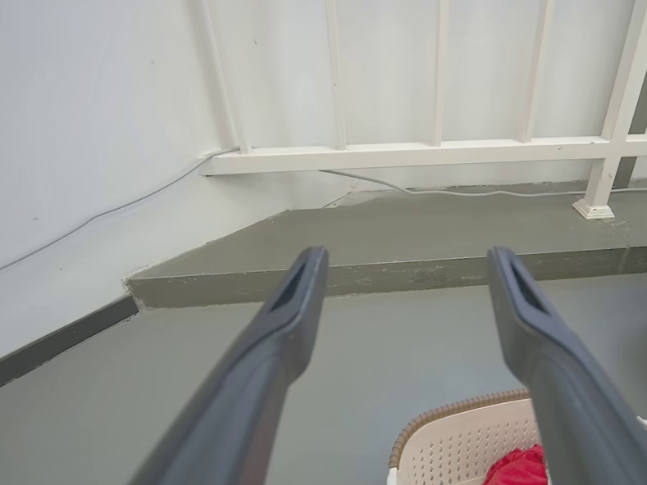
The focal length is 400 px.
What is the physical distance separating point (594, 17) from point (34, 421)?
1.318m

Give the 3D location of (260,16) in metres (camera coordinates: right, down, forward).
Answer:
(-0.121, -0.437, 0.793)

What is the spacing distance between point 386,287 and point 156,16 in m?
0.618

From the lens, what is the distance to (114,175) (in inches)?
29.05

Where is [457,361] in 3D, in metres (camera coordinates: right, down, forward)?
(0.226, 0.202, 0.654)

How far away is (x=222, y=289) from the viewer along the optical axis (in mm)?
831

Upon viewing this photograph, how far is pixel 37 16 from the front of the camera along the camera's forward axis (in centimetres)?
59.3

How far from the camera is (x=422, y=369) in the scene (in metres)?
0.654

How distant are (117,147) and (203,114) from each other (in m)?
0.160

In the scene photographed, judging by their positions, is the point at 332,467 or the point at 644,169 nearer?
the point at 332,467

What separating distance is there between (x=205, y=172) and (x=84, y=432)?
475mm

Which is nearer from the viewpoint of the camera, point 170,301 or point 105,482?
point 105,482

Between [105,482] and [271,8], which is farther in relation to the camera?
[271,8]

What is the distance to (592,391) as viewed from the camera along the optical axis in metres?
0.061

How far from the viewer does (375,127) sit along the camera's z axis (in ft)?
3.247

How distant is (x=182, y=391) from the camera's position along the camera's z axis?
27.00 inches

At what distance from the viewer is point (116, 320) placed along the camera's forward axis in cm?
83.9

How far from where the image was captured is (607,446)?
54mm

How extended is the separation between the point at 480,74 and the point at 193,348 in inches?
33.61

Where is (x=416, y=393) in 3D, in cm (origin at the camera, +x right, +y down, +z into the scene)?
(14.6, 23.8, 61.6)

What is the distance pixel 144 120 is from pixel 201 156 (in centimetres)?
12.1
